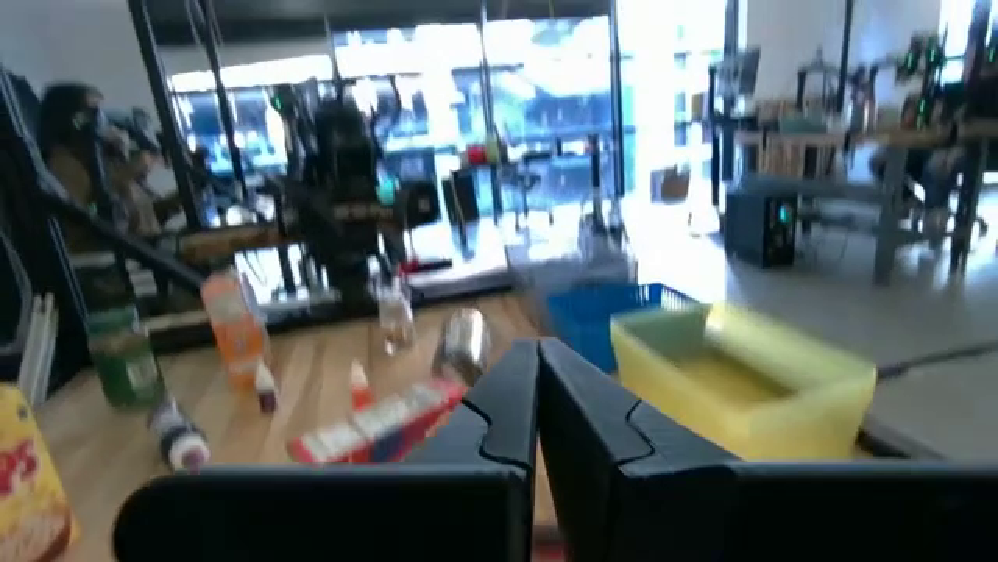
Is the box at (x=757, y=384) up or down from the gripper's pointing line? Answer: down
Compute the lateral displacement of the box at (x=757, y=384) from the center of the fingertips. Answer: 22.9 centimeters right
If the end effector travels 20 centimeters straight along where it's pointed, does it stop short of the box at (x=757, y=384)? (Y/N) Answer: Y
